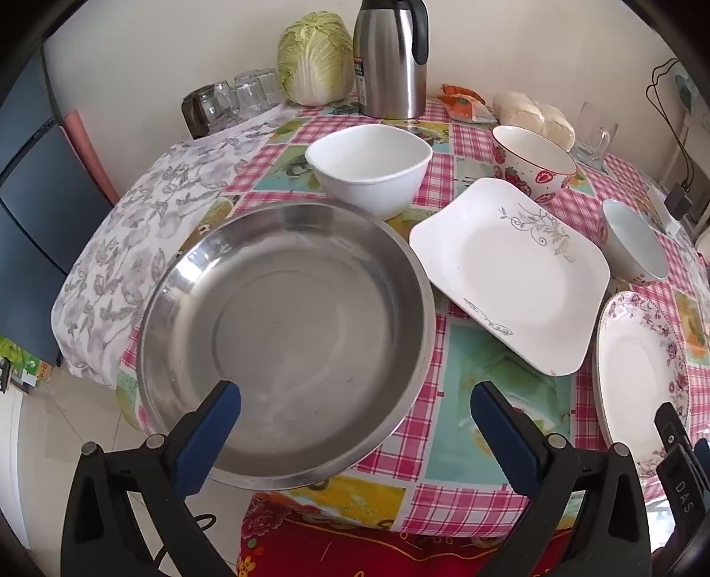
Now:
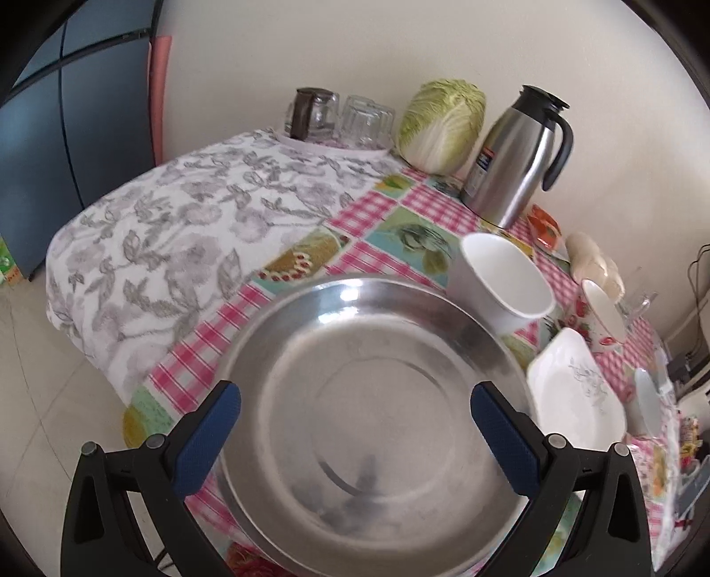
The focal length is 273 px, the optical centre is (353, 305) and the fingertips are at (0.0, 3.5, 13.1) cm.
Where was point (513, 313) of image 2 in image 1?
[368, 183]
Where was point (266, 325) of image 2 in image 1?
[161, 296]
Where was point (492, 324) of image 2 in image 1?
[361, 205]
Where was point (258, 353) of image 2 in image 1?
[166, 317]
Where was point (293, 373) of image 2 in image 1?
[197, 320]
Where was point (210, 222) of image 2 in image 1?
[143, 238]
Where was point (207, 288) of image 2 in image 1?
[146, 284]
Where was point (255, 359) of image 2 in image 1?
[165, 322]
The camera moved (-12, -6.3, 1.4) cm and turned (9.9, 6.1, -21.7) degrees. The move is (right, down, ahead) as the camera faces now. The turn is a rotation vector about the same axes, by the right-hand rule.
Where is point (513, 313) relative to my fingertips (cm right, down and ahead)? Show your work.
Same point in image 1: (368, 183)
Lens distortion: too large to triangulate
Estimated depth ≈ 20.0 cm
Right of the camera ≈ 13.4 cm
Down from the camera ≈ 0.7 cm
Offset = (right, down, depth) - fingertips = (13.4, 0.7, 20.0) - (0.0, 3.5, 13.1) = (13.4, -2.8, 6.9) cm
If I closed now, would that point be between the fingertips? no
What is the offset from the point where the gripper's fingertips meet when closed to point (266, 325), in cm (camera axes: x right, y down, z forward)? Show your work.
Same point in image 1: (161, 296)
Lens distortion: too large to triangulate
Estimated depth ≈ 18.1 cm
Right of the camera ≈ -6.1 cm
Down from the camera ≈ 1.4 cm
Offset = (right, down, depth) - fingertips = (-6.1, 1.4, 18.1) - (0.0, 3.5, 13.1) = (-6.1, -2.1, 5.0) cm
If I closed now, would that point be between the fingertips? no
